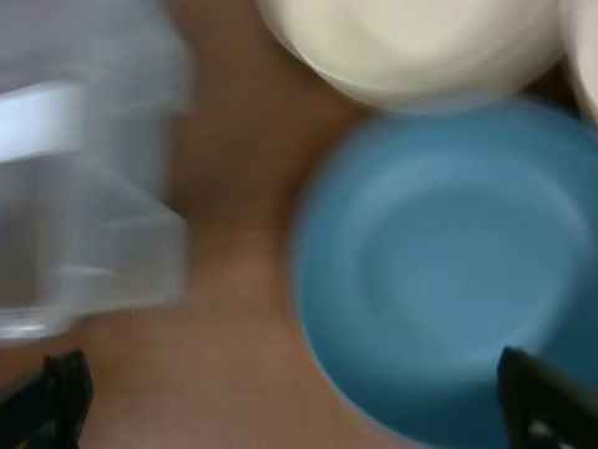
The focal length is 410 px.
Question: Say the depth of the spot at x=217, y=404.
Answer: The camera is 29.6 cm from the spot at x=217, y=404.

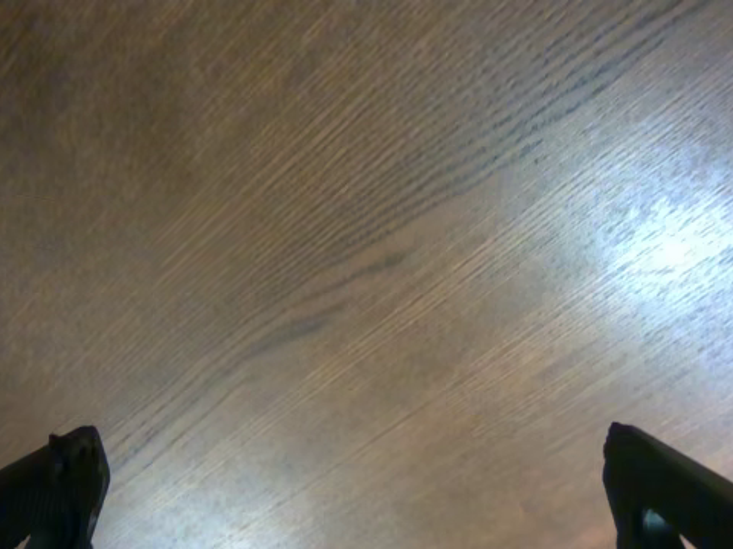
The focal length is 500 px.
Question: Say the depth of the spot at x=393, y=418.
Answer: The camera is 27.0 cm from the spot at x=393, y=418.

